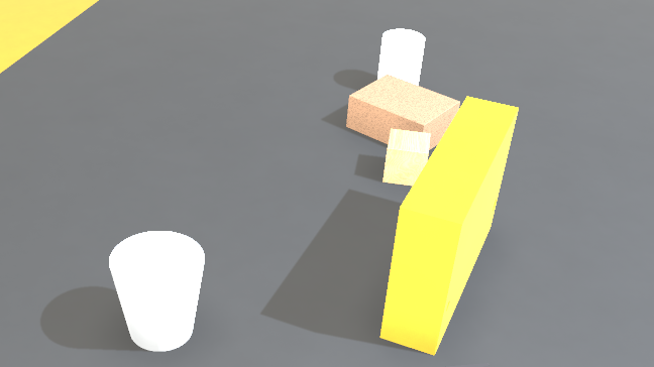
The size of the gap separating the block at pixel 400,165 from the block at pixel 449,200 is 5.1 cm.
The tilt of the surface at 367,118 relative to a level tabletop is 90°.
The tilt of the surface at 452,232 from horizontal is 90°.
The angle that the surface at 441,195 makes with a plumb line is 90°.
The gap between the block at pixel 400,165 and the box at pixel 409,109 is 1.7 cm.
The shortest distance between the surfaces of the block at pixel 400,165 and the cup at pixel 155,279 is 28.1 cm.
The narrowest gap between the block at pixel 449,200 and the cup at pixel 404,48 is 24.1 cm.
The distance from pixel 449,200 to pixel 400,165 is 25.0 cm.
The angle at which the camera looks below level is 33°.
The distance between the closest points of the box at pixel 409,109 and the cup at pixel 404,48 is 1.4 cm.
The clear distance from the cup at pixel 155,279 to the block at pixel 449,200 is 14.6 cm.
